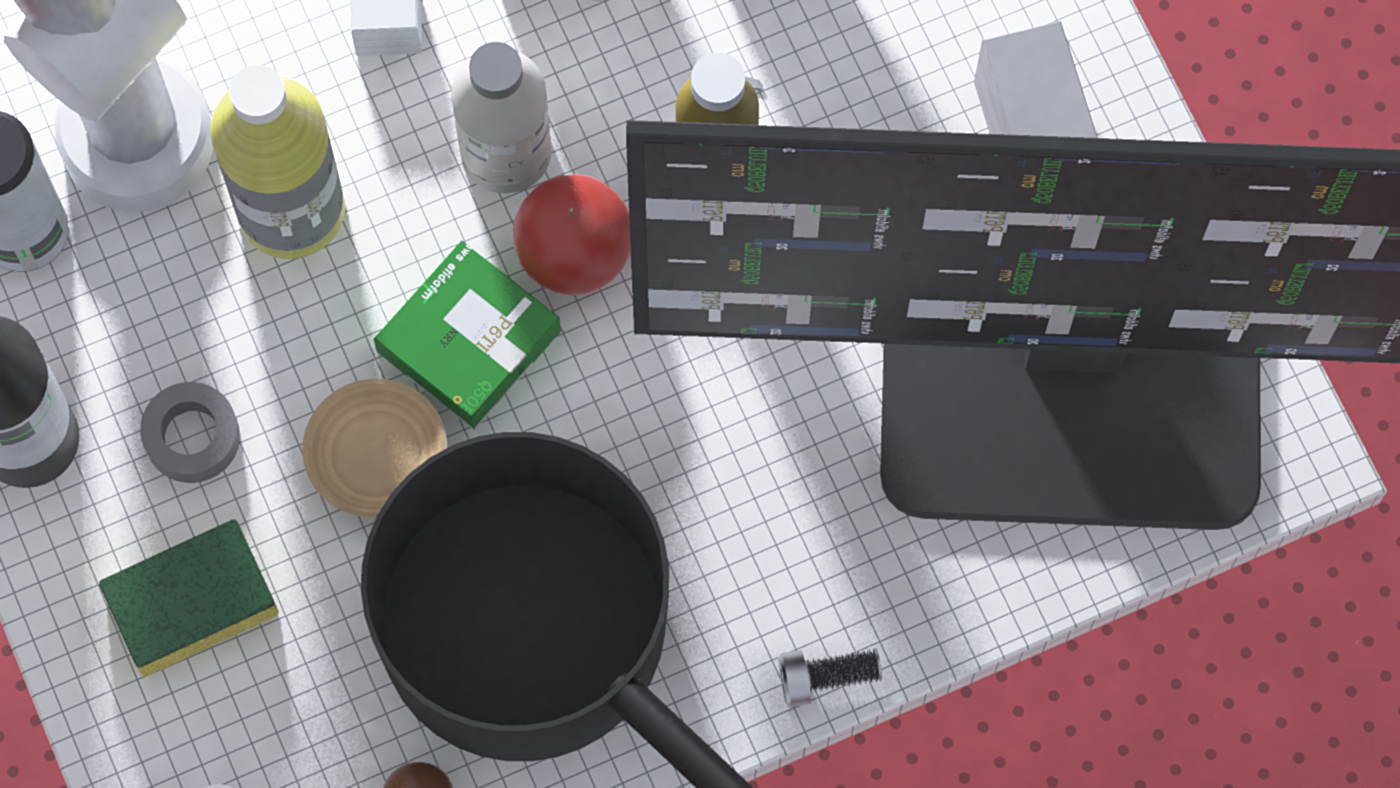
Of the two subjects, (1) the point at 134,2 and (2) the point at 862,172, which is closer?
(2) the point at 862,172

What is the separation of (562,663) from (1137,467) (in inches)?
13.81

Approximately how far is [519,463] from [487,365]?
0.230 feet

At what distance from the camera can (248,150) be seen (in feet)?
6.923

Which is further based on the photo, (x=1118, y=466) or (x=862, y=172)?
(x=1118, y=466)

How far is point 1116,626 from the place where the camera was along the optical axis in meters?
2.998

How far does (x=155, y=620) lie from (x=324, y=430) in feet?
0.493

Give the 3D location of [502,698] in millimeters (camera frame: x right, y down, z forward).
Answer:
(-112, 173, 2169)

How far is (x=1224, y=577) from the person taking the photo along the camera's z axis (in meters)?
3.010

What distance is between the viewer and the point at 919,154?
1865mm

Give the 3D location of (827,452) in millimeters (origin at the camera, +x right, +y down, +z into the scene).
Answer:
(74, 34, 2217)

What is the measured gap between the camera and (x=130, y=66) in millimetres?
2089

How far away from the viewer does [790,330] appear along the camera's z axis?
2.138 meters

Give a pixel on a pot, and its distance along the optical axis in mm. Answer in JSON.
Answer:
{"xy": [526, 603], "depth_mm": 2185}

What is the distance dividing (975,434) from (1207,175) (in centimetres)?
36.9

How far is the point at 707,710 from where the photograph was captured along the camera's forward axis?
2.172 metres

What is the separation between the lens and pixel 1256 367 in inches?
87.51
